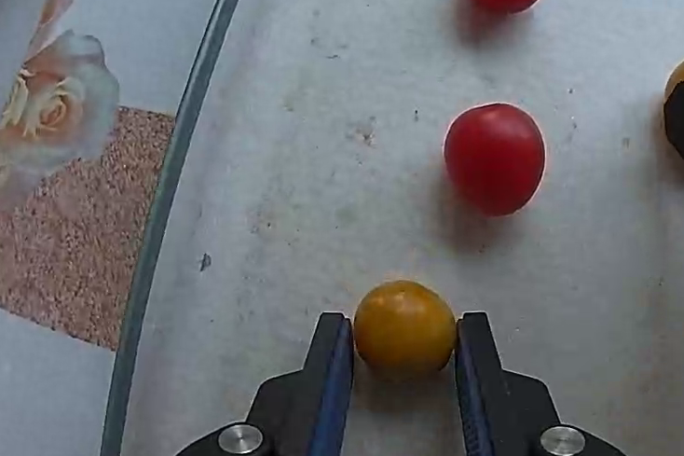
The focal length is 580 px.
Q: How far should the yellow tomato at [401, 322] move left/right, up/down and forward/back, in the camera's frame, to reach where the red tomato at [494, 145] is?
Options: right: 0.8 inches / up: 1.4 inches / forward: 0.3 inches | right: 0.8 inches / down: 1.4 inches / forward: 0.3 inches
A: right: 0.8 inches / up: 1.4 inches / forward: 0.3 inches
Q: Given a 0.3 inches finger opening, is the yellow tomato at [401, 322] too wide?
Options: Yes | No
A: Yes
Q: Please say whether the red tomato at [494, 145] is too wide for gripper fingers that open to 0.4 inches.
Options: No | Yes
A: Yes
